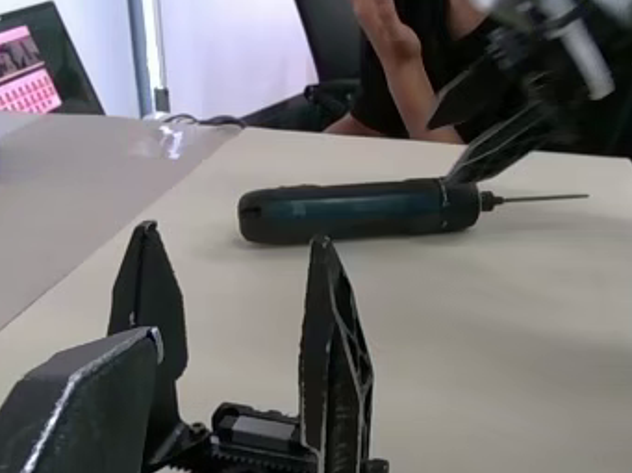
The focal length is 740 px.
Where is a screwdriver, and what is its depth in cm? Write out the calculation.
Location: (278, 216)
Edges: (411, 181), (414, 235)
Apparent size = sqrt((414 - 411)**2 + (235 - 181)**2) = 54 px
Physical size ~ 3.8 cm
Distance from the camera = focal length * physical size / apparent size = 740 * 3.8 / 54 = 52.1 cm
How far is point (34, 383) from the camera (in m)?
0.075
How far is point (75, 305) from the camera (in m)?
0.438
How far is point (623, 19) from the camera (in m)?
0.412
